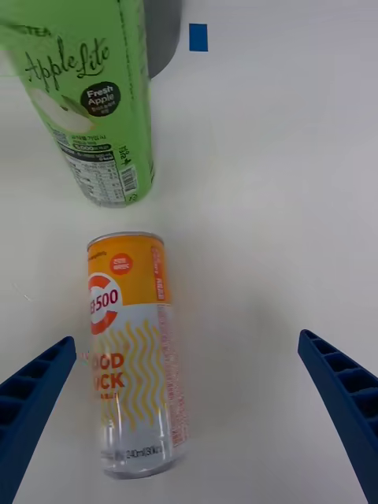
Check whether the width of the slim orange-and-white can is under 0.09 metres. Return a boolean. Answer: true
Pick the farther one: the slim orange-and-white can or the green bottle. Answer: the slim orange-and-white can
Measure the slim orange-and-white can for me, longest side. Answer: 0.132 metres
